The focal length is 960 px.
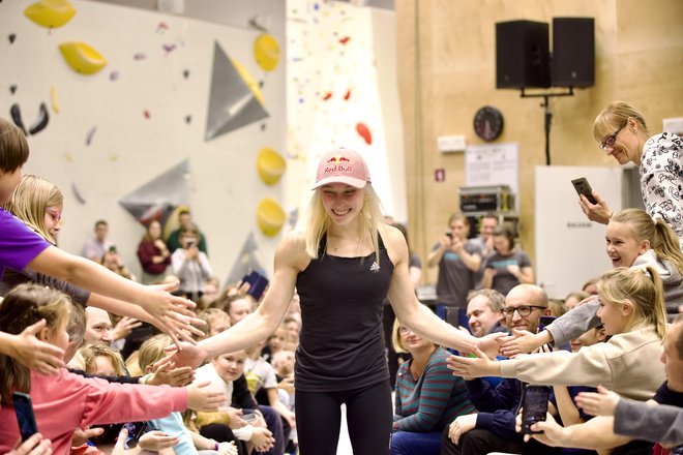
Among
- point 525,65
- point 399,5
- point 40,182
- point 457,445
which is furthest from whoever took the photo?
point 399,5

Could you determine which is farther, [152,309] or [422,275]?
[422,275]

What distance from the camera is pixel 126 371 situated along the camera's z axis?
4539 millimetres

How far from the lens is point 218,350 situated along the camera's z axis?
3619 millimetres

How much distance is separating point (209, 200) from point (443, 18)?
154 inches

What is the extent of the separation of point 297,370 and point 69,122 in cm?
832

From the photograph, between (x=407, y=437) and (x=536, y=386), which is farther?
(x=407, y=437)

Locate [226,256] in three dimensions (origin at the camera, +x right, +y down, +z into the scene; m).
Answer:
(-1.54, 0.39, 12.80)

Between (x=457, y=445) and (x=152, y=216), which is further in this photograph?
(x=152, y=216)

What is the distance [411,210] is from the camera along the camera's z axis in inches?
516

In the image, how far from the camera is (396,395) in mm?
5441

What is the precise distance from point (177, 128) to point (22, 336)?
32.0 feet

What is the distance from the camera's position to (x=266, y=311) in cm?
370

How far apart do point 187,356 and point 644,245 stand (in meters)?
2.05

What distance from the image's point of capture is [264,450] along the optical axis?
5293mm

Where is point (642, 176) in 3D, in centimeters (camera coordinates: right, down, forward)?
(137, -23, 436)

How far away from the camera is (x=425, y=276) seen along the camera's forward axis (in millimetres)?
12797

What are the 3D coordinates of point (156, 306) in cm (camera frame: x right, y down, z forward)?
(-58, 25, 301)

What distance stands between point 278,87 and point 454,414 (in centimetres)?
907

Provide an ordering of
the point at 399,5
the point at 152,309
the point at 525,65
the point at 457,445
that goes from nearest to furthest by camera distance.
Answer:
the point at 152,309 < the point at 457,445 < the point at 525,65 < the point at 399,5

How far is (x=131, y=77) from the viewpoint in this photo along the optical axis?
1174 centimetres

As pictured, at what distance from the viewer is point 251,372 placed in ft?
20.5

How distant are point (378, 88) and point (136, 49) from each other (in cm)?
338
